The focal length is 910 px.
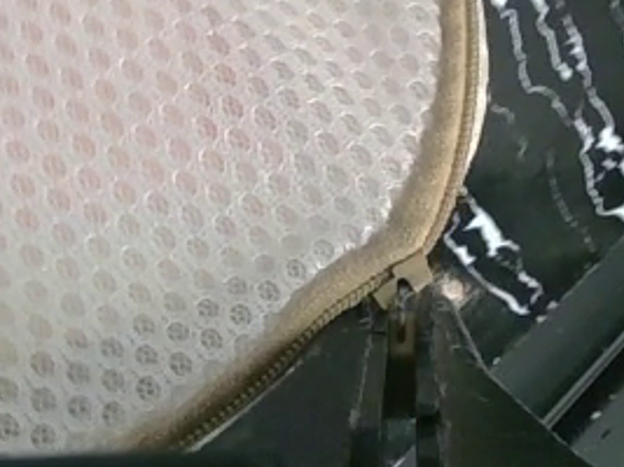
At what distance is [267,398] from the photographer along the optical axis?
0.101m

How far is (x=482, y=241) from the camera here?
0.979ft

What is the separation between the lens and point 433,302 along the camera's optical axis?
0.137 metres

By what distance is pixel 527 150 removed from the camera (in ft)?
1.004

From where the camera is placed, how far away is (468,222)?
11.66 inches

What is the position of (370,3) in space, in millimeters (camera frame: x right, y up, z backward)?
(10, 40, -157)

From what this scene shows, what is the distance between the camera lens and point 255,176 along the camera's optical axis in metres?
0.150

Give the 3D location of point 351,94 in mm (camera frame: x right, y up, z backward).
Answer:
(7, 24, -154)

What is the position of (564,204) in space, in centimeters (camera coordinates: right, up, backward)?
(8.9, 1.0, -31.4)

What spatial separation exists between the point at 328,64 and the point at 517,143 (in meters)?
0.163

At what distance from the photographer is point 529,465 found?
79mm

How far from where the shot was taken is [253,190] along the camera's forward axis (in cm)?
14.9

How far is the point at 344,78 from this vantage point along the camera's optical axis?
0.154m

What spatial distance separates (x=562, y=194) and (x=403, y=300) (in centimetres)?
19.4
